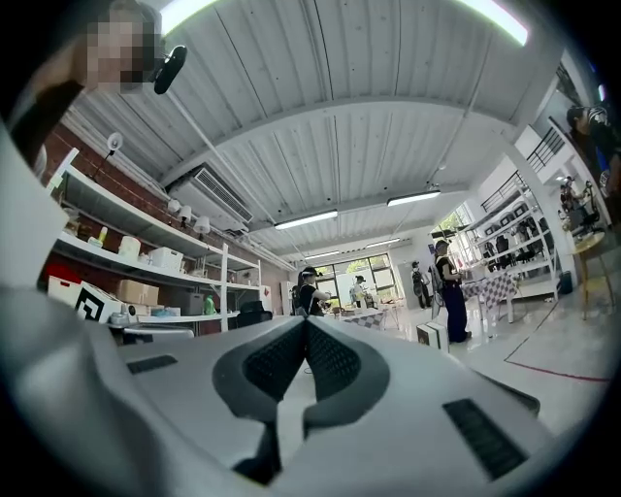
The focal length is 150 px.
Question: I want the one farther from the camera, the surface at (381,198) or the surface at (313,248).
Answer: surface at (313,248)

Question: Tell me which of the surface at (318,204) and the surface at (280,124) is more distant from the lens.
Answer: surface at (318,204)

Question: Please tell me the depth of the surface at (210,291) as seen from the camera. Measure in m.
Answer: 2.13

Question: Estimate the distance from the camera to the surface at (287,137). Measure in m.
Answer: 1.55

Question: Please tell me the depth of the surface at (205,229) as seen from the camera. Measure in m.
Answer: 1.68

